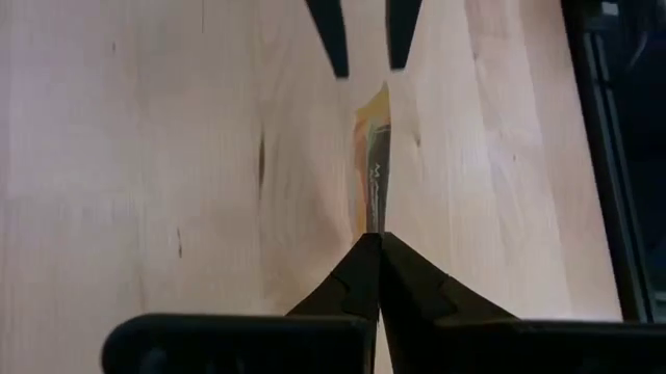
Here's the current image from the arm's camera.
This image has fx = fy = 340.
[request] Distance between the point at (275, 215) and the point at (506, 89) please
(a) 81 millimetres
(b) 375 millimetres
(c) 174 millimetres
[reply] c
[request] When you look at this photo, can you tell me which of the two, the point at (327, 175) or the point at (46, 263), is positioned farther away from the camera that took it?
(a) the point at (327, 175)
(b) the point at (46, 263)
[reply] a
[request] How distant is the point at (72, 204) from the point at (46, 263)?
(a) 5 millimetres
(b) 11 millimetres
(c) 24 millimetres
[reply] c
